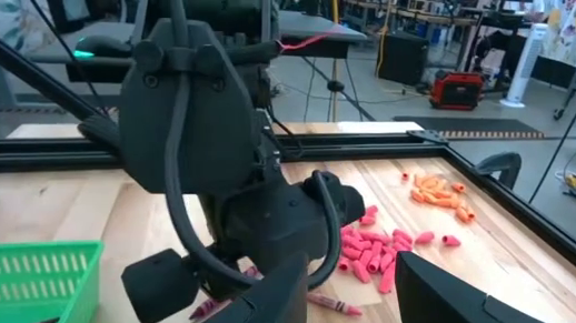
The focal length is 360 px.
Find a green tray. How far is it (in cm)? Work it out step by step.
Location: (32, 279)
Opposite edges: (33, 243), (36, 321)
Apparent size = √((36 − 33)² + (321 − 243)²) = 78 px
Actual size ≈ 6.5 cm
Depth = focal length × actual size / apparent size = 360 × 6.5 / 78 = 30.0 cm
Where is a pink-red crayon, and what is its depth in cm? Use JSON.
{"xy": [317, 299], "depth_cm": 33.6}
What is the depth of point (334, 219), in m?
0.21
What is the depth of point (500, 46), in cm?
384.1
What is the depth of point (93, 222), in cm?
40.9
